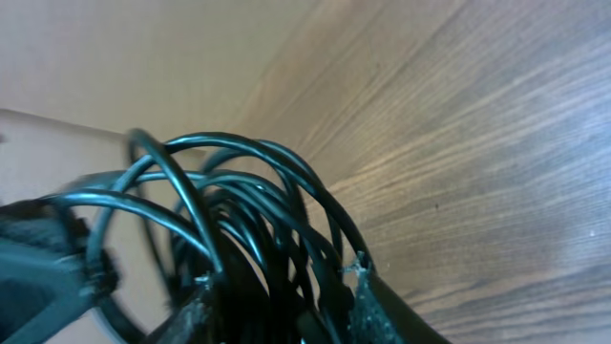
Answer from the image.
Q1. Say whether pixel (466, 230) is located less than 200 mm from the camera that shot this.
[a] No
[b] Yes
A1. [a] No

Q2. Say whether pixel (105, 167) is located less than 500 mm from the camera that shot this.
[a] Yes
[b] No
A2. [b] No

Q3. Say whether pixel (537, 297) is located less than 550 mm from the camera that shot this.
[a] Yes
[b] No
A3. [a] Yes

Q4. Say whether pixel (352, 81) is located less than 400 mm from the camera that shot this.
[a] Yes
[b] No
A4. [b] No

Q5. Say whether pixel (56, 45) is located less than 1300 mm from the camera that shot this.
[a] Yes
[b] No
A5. [a] Yes

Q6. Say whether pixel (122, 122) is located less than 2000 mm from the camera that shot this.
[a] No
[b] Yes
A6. [b] Yes

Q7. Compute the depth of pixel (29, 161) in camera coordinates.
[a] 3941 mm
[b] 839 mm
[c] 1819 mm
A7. [b] 839 mm

